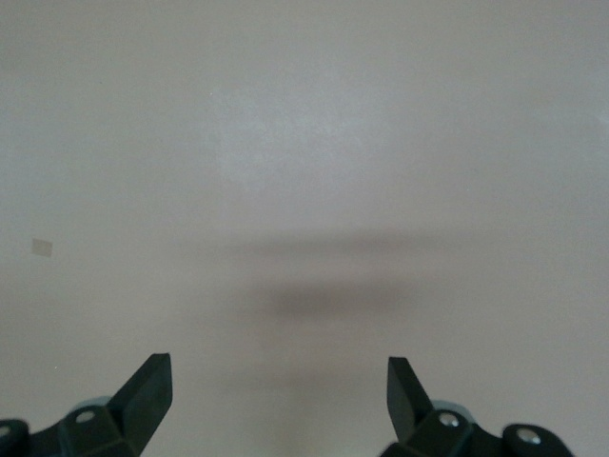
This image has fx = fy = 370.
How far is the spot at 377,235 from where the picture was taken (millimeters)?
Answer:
Approx. 549 mm
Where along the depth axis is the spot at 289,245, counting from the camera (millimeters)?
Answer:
Approx. 551 mm
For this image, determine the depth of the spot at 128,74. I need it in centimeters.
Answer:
Approx. 52.1 cm
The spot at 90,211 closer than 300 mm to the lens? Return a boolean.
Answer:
False
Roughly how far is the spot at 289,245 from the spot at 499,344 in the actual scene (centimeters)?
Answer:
Approx. 36.0 cm
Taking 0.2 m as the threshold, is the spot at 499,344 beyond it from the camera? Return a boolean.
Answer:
True
